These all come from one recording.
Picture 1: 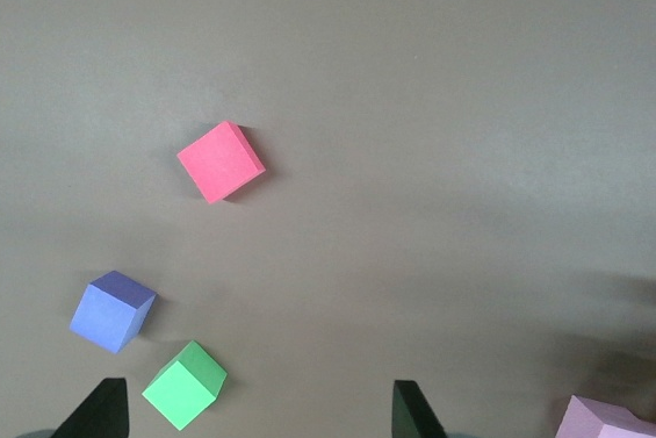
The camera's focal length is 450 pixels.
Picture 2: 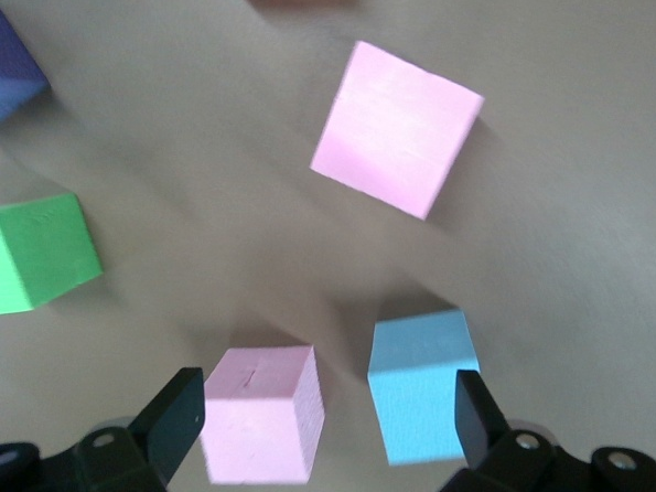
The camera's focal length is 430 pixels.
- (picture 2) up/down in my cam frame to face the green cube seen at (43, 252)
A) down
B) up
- B) up
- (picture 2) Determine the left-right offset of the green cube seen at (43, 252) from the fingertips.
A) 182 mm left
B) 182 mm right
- A) 182 mm left
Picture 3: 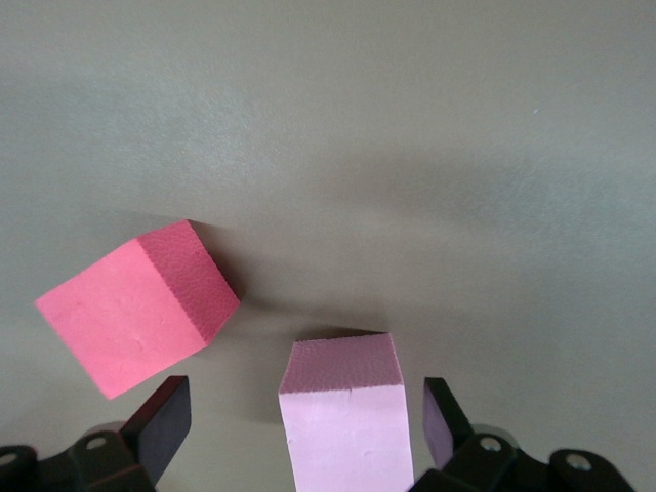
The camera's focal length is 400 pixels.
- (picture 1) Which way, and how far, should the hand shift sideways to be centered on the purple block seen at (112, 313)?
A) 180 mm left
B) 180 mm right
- A) 180 mm left
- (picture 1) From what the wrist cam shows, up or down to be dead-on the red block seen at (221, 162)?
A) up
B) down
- A) up
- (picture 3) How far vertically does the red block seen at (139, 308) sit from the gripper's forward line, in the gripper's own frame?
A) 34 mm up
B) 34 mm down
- A) 34 mm up
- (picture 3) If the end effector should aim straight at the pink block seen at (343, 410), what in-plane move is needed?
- 16 mm right / 17 mm down
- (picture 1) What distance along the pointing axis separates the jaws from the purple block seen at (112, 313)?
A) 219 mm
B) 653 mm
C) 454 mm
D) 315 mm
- D) 315 mm
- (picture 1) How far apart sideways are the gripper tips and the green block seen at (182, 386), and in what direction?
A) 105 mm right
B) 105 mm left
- B) 105 mm left
